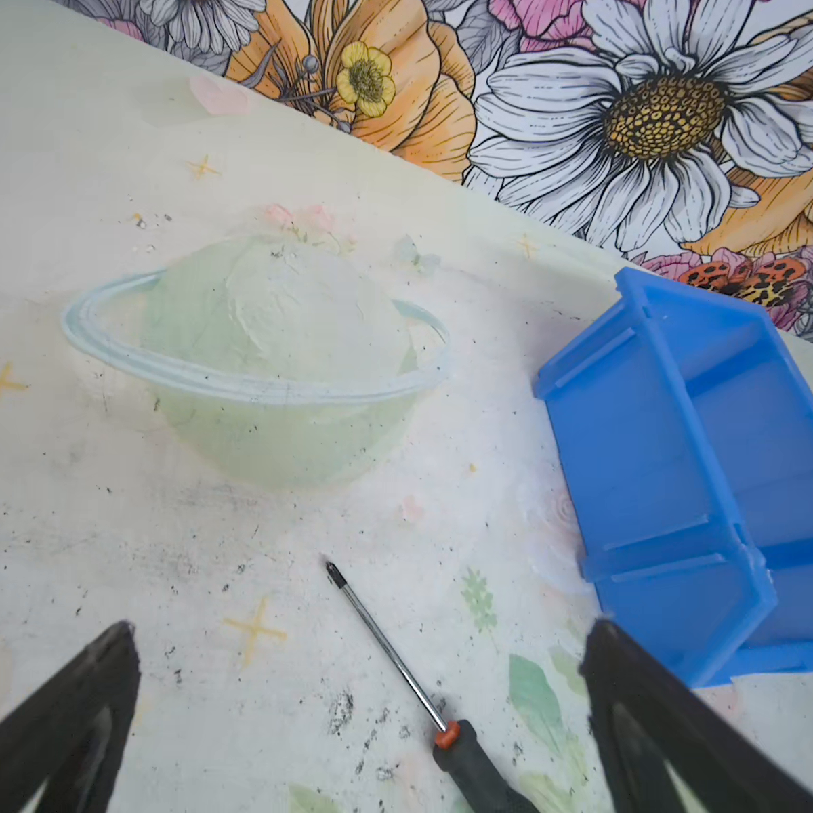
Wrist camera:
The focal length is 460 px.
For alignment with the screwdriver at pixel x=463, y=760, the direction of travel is right.
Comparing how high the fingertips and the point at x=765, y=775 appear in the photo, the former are higher.
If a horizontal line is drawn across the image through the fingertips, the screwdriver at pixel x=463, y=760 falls below it.
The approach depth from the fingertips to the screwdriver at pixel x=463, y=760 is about 0.07 m.
